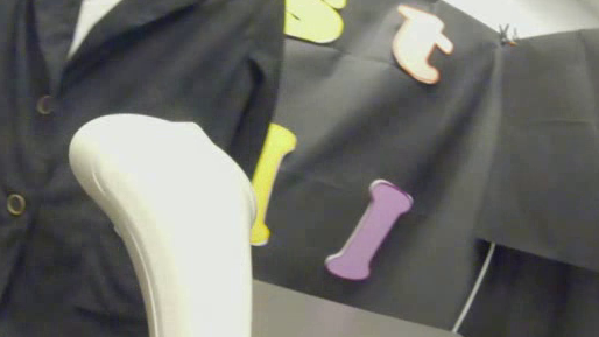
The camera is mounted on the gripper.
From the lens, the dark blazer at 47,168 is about 328 millimetres away.
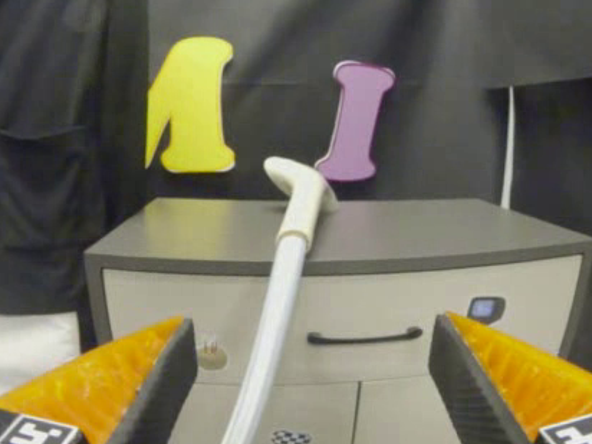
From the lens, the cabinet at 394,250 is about 470 millimetres away.
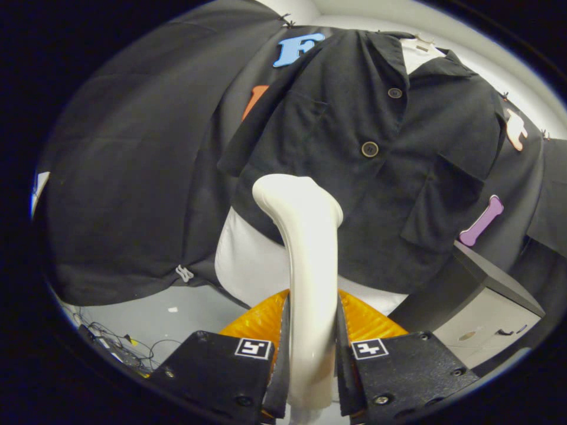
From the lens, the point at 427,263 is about 216 millimetres away.
